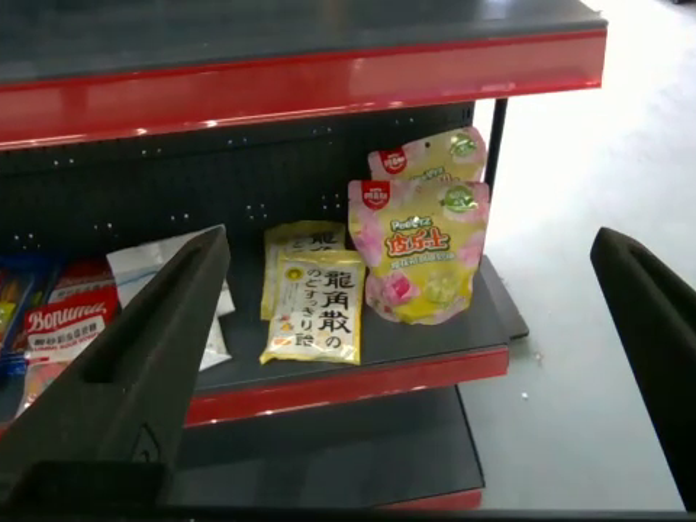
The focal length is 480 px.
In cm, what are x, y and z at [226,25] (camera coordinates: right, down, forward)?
(-9.0, -17.6, 36.1)

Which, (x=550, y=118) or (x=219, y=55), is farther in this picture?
(x=550, y=118)

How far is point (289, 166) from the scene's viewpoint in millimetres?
760

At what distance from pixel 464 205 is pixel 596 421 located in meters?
0.813

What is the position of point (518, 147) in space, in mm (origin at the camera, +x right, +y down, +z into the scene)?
(641, -426, 1764)

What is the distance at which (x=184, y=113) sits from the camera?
321mm

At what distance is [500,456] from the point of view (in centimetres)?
104.7

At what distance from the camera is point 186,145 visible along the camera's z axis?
0.712 metres

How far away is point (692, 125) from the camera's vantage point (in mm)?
1826

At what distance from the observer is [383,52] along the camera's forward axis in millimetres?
319

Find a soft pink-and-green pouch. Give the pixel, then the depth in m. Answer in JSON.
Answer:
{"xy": [421, 247], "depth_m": 0.600}

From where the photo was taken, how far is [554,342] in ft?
4.034

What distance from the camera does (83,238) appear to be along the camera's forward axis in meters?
0.794

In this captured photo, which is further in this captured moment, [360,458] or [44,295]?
[360,458]

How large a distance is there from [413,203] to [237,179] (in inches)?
12.48

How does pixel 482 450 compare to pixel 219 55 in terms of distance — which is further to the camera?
pixel 482 450

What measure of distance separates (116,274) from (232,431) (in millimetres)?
462

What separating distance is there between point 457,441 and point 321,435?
281 millimetres
